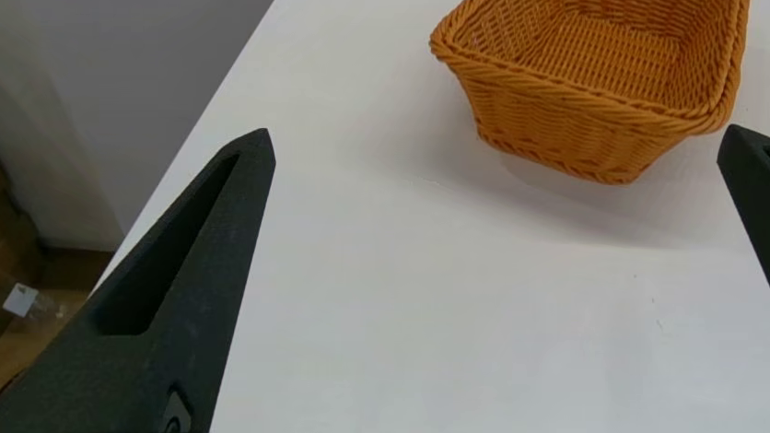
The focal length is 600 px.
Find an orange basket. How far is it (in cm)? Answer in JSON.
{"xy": [589, 46], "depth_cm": 57.4}
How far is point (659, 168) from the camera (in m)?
0.451
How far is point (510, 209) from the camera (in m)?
0.406
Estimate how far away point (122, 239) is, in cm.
110.8
